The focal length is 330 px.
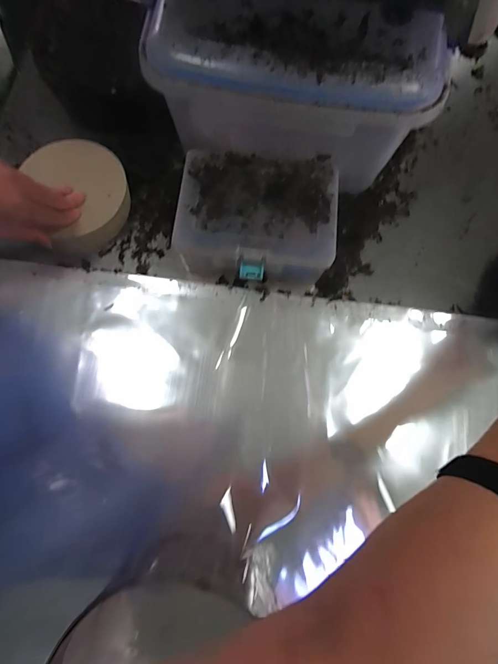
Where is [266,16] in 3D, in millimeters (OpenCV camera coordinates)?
(17, -309, 324)

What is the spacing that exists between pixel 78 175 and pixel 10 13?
32.54 inches

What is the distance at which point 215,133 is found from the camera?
1.168 ft

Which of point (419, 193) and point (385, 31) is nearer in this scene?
point (385, 31)

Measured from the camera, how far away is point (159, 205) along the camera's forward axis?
0.44 meters

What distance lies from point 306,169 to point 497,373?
12.91 inches

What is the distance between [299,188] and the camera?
370 millimetres

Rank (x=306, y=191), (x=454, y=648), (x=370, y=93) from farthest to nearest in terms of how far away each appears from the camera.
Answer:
(x=306, y=191) > (x=370, y=93) > (x=454, y=648)

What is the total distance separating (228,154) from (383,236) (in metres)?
0.23

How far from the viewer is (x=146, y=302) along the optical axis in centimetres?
40.4

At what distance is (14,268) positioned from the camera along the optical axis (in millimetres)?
416

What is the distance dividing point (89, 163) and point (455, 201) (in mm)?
487

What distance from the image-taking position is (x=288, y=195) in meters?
0.37

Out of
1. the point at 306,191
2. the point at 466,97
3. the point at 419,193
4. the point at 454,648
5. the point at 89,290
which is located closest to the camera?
the point at 454,648

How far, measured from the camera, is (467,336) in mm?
403

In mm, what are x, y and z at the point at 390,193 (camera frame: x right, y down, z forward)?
(196, -192, 457)

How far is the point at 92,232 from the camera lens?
0.41 meters

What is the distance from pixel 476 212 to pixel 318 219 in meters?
0.25

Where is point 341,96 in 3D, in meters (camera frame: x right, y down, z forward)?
(0.085, -0.216, 0.303)

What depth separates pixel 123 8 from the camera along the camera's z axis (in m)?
0.42

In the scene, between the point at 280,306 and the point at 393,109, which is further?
the point at 280,306

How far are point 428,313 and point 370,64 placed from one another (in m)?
0.27

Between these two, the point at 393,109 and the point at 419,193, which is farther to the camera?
the point at 419,193
